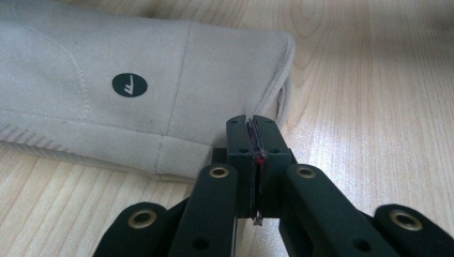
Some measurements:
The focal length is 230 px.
The distance between the lens and the small dark round logo is 12 centimeters.
